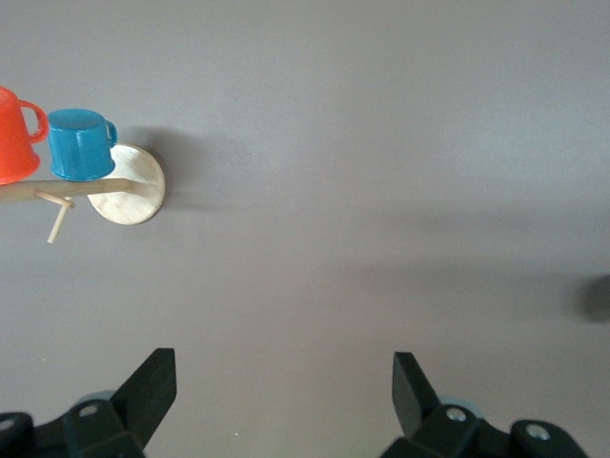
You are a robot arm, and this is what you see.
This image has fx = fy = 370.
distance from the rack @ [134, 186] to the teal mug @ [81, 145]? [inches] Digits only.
6.0
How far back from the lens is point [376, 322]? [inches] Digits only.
24.4
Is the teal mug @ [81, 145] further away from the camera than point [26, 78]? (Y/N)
N
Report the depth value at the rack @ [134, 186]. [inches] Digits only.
22.9
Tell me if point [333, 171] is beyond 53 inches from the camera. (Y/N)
N
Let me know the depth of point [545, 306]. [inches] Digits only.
23.7
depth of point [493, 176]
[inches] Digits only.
22.5
